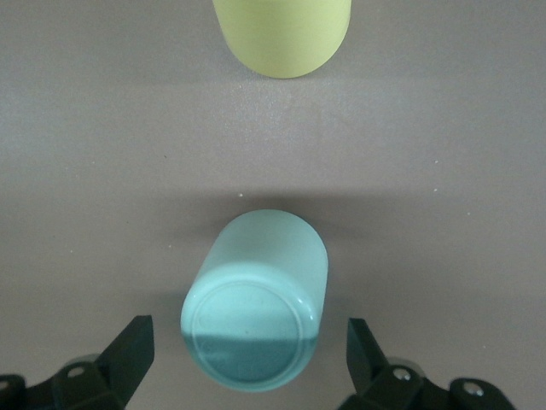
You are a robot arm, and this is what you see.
lateral correction for the yellow cup near (x=283, y=38)	right
distance, fingertips to the mint green cup near (x=251, y=316)	43 mm
EE vertical move in image to aim at the yellow cup near (x=283, y=38)	up
